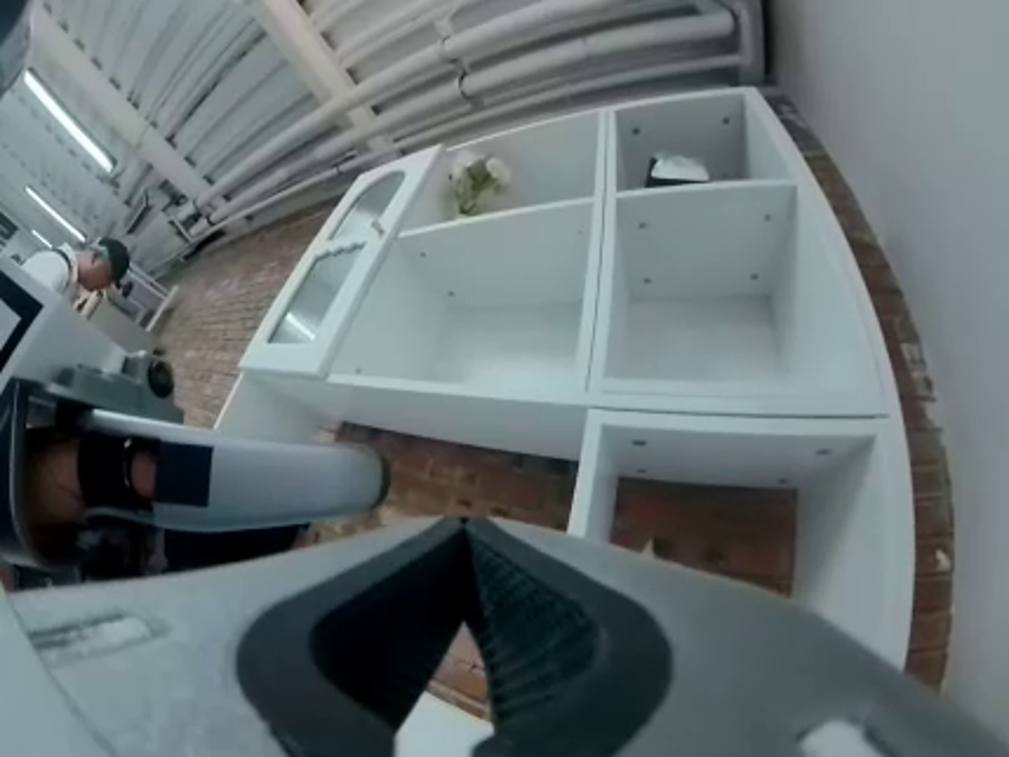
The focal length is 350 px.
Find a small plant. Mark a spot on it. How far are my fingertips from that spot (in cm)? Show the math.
Where the fingertips would meet: pixel (443, 502), depth ≈ 10.7 cm
Small plant: pixel (478, 179), depth ≈ 80.1 cm
Ahead = object depth - fingertip depth = 80.1 - 10.7 = 69.4 cm
Right of the fingertips ≈ 3.8 cm
Down from the fingertips ≈ -42.4 cm
Total distance = √(ahead² + right² + down²) = √(69.4² + 3.8² + (-42.4)²) = 81.4 cm
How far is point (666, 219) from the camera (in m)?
0.50
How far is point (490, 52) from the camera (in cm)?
126.1
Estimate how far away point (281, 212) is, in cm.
244.7
